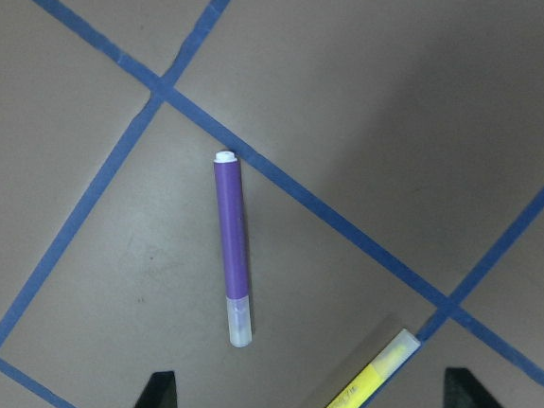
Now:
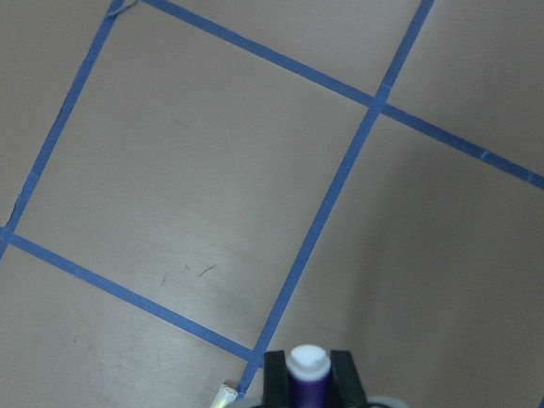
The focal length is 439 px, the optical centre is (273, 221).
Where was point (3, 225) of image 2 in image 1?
[160, 75]
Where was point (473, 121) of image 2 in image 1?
out of view
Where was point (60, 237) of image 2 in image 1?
[234, 106]
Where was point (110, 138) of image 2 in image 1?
out of view
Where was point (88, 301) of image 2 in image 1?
[256, 196]
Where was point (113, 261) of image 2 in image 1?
[297, 152]
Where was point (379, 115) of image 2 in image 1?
out of view
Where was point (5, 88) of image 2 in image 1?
out of view
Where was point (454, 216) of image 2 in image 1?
out of view
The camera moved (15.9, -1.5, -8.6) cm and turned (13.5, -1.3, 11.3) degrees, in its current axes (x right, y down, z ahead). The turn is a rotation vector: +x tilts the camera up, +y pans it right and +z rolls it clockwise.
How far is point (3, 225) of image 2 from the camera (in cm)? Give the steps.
In image 1: (160, 75)
Lens distortion: small
Corrected for the turn = (160, 75) rotated by (-13.5, 1.3, -11.3) degrees = (160, 206)
Parallax in x = 160 - 3 = 157 px
Pixels from centre = 160 - 273 = -113 px
Depth = (focal length × move right - pixels from centre × move ahead) / parallax = (439 × 15.9 - (-113) × (-8.6)) / 157 = (6980.1 - 971.8) / 157 = 6008.3 / 157 = 38.3 cm
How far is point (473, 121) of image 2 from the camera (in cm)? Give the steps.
In image 1: out of view, so can't triangulate
Depth by eye ≈ 37.2 cm
